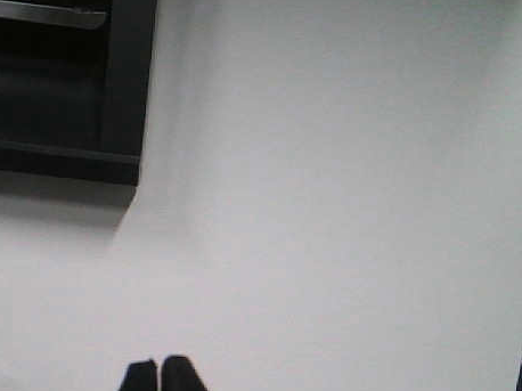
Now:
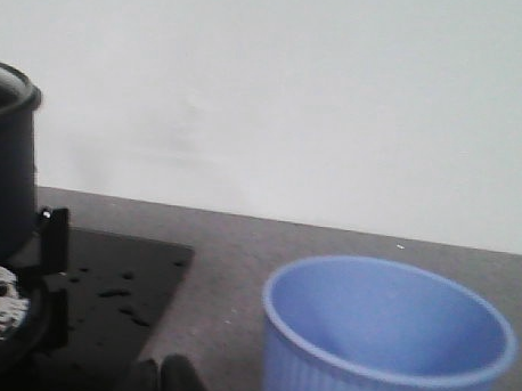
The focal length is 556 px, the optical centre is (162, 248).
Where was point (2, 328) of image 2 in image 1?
out of view
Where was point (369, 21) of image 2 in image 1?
[158, 311]
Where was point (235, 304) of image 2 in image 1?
out of view
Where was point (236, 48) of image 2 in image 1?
[49, 329]
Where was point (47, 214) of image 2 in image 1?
out of view
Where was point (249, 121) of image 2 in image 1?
[62, 390]
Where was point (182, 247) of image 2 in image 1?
out of view
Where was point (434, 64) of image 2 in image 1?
[212, 345]
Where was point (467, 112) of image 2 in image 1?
[241, 382]
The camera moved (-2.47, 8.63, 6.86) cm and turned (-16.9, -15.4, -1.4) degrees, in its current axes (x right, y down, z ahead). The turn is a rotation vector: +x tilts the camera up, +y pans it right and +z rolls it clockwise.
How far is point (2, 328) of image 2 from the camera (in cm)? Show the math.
Match in image 1: out of view, so can't triangulate
Depth by eye ≈ 33.5 cm
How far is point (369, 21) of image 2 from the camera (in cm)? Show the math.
Match in image 1: (158, 311)
Lens distortion: small
Without the rotation = (158, 311) rotated by (16.9, 15.4, 1.4) degrees = (313, 146)
Disparity in y = 146 - 21 = 125 px
Pixels from centre = 146 - 248 = -102 px
Depth = (focal length × move down - pixels from centre × move ahead) / disparity = (556 × 8.63 - (-102) × 6.86) / 125 = (4798.28 - (-699.72)) / 125 = 5498 / 125 = 44.0 cm
